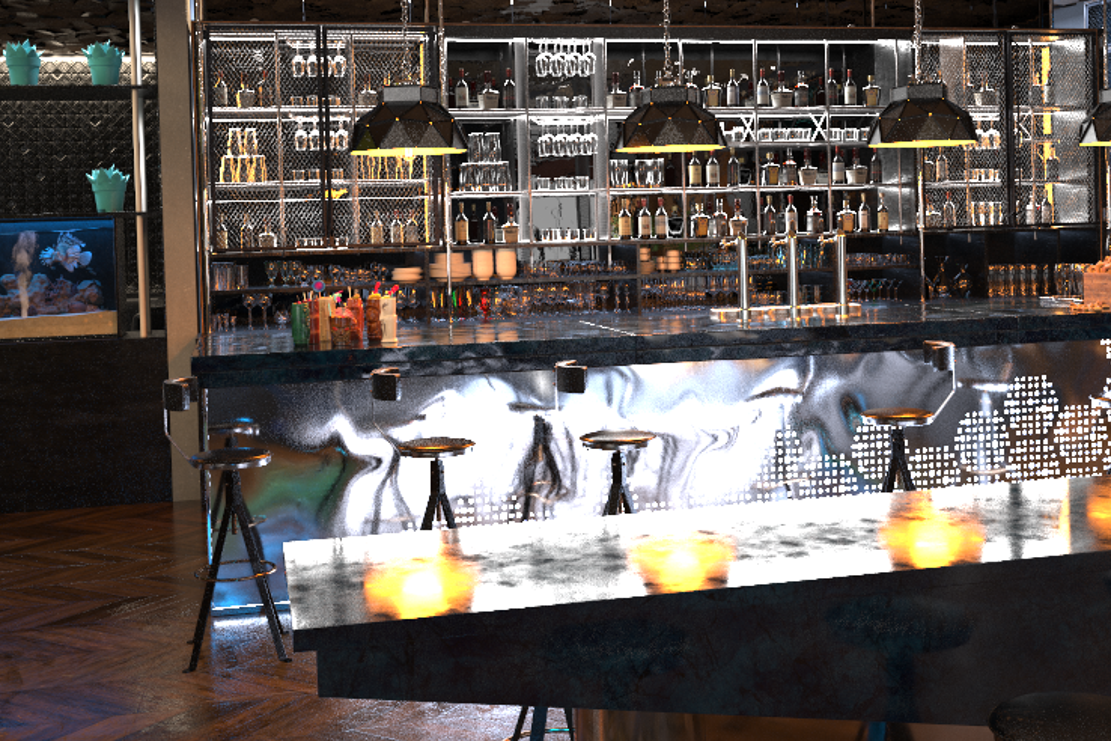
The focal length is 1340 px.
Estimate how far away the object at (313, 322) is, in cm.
628.8
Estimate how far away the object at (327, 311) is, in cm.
638.8
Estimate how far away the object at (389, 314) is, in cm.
624.3
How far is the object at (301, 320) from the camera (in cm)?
613.5
